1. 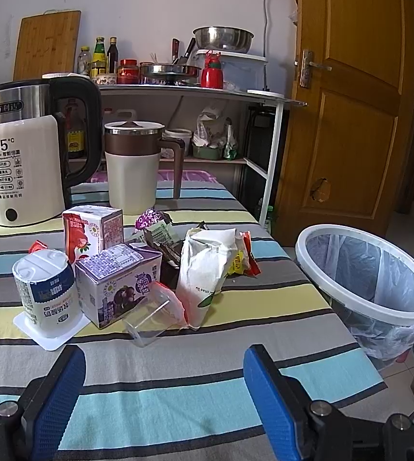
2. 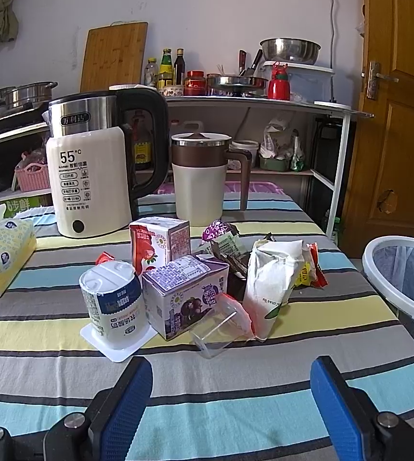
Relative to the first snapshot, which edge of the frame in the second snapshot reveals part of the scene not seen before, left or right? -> left
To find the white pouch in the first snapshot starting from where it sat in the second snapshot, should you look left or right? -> left
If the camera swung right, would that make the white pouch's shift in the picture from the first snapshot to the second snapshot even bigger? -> no
